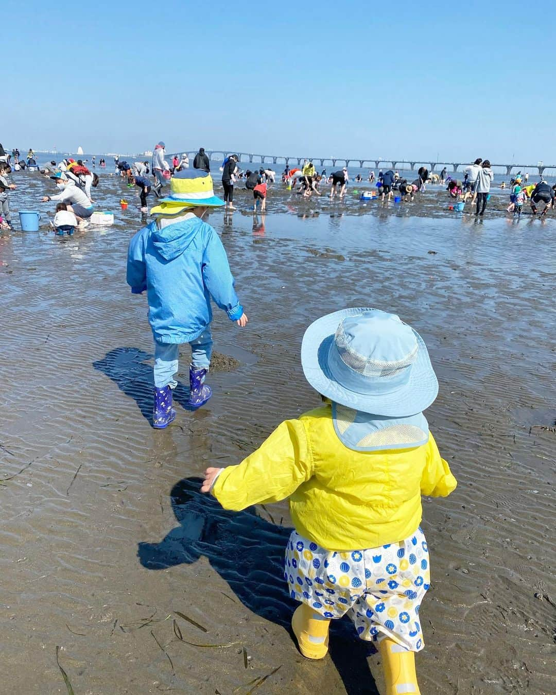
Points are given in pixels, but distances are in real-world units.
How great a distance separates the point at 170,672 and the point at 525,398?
436cm

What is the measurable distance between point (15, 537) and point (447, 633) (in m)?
2.62

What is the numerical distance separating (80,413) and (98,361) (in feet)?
4.04

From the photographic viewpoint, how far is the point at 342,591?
203 centimetres

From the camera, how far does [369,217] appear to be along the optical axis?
20.0 metres

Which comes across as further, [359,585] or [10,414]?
[10,414]

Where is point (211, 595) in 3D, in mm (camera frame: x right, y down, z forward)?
(-378, 1408, 2643)

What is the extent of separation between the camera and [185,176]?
3.73 metres

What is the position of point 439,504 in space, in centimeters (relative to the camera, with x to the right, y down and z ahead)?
(121, 117, 348)

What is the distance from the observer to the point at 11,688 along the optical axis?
2096mm

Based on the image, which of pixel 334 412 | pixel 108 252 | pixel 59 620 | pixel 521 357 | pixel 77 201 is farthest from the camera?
pixel 77 201

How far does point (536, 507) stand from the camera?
3.45 m

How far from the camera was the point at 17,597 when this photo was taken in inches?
99.4

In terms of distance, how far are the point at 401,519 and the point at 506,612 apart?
1.23 metres

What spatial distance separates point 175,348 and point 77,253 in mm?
8293

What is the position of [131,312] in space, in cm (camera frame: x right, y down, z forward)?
(-231, -55, 734)

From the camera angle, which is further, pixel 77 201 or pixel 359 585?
pixel 77 201

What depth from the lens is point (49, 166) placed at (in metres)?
42.7

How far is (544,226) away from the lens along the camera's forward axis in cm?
1981

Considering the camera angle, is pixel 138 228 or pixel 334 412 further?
pixel 138 228

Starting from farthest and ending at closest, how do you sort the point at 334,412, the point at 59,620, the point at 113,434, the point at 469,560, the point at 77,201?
the point at 77,201 → the point at 113,434 → the point at 469,560 → the point at 59,620 → the point at 334,412

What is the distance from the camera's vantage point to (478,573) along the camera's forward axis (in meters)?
2.88

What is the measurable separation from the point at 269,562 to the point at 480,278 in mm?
9022
